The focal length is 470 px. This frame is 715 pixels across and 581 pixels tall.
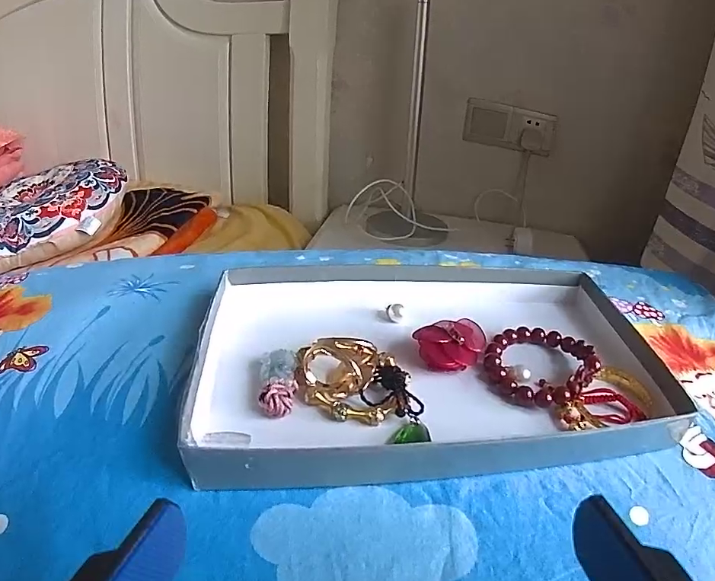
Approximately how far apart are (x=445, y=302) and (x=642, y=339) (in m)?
0.15

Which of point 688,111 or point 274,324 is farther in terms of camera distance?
point 688,111

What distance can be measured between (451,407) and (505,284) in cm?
13.8

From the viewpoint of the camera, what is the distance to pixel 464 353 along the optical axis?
27.9 cm

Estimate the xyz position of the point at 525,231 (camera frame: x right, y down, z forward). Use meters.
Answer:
(0.294, -0.111, 0.794)

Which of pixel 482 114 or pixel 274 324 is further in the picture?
pixel 482 114

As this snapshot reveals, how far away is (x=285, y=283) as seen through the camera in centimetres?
34.0

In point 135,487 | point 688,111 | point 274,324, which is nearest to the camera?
point 135,487

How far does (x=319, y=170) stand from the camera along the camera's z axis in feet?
2.93

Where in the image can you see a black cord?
(393, 384)

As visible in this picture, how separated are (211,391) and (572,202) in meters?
0.85

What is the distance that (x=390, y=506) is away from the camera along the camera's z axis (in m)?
0.20

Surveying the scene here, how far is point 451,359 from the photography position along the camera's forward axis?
274 millimetres

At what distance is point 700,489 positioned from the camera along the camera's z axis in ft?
0.67

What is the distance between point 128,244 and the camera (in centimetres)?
70.5

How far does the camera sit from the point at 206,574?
16.5 centimetres

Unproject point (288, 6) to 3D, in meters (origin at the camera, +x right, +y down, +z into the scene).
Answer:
(-0.129, -0.531, 0.748)

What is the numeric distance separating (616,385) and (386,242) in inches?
22.06
